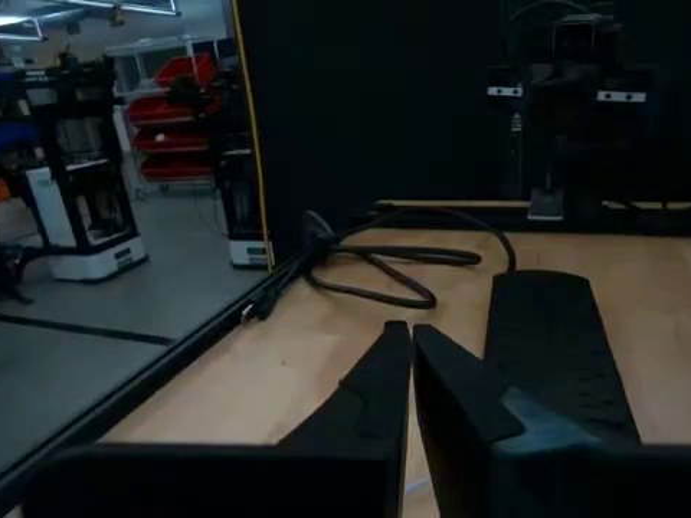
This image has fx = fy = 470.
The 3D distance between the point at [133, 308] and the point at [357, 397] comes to 275 cm.
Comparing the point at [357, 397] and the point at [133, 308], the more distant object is the point at [133, 308].
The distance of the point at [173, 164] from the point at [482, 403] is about 456 cm.
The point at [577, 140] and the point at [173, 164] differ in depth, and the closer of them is the point at [577, 140].
